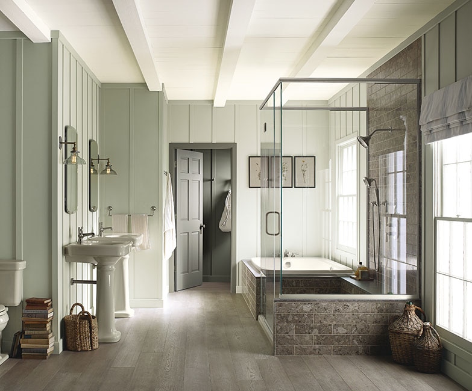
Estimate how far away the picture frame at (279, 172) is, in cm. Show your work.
Opposite edges: (279, 156), (279, 188)
Actual span ≈ 27.1 cm
Span in pixels = 188 − 156 = 32 px
Focal length ≈ 470 px
Distance = focal length × actual span ÷ span in pixels = 470 × 27.1 ÷ 32 = 398.0 cm
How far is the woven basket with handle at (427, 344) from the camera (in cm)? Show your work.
Opposite edges: (427, 322), (427, 373)
Actual span ≈ 37.0 cm
Span in pixels = 373 − 322 = 51 px
Distance = focal length × actual span ÷ span in pixels = 470 × 37.0 ÷ 51 = 341.0 cm
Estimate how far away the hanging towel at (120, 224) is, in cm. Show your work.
Opposite edges: (119, 214), (119, 233)
Actual span ≈ 22.4 cm
Span in pixels = 233 − 214 = 19 px
Distance = focal length × actual span ÷ span in pixels = 470 × 22.4 ÷ 19 = 554.1 cm
